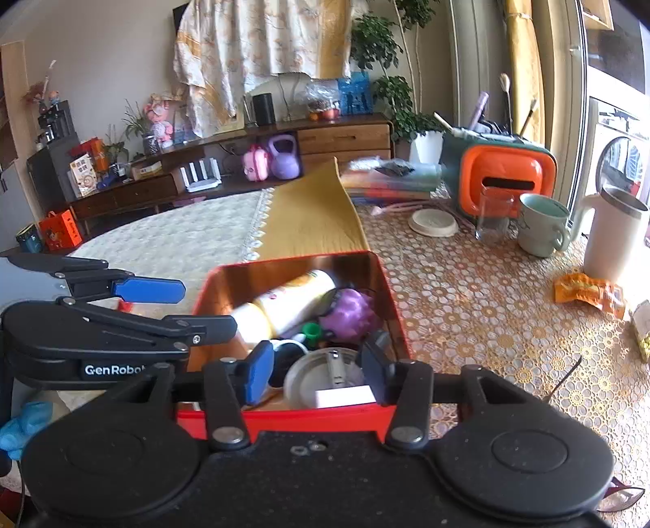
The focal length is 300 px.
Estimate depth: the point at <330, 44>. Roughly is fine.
approximately 138 cm
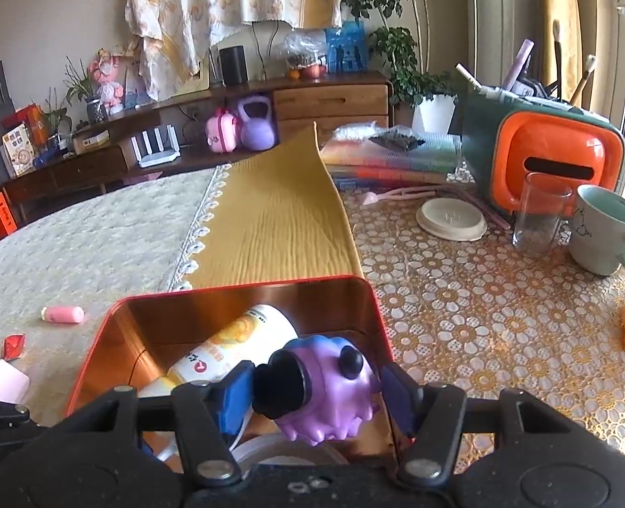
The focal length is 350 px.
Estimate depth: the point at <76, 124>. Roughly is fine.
approximately 181 cm
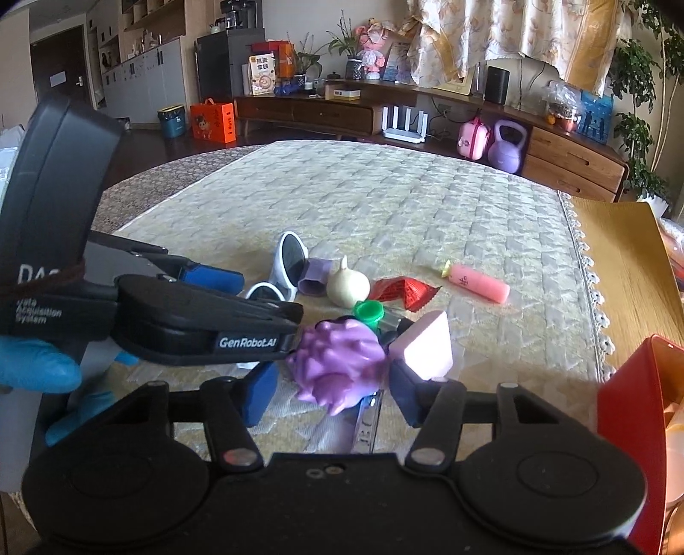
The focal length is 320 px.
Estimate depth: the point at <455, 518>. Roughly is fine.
approximately 4 cm
